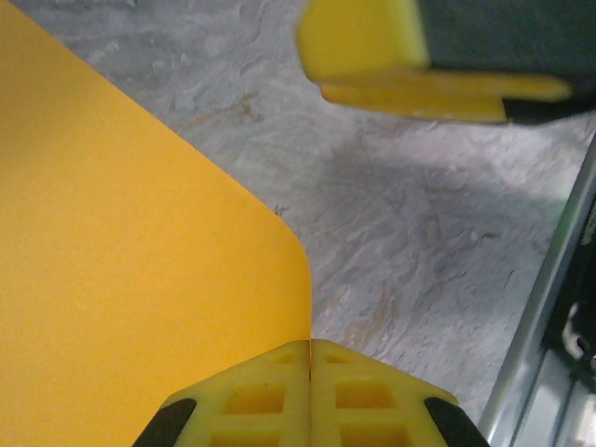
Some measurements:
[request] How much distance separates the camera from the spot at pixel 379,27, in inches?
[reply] around 2.8 inches
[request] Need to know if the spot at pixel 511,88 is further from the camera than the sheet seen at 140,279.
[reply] nope
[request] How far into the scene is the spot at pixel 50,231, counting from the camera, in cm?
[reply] around 11.5 centimetres
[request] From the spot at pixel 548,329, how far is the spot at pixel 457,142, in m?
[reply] around 0.125 metres
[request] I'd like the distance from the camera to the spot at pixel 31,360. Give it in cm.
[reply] around 10.7 centimetres
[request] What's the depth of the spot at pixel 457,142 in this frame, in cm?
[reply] around 21.7 centimetres
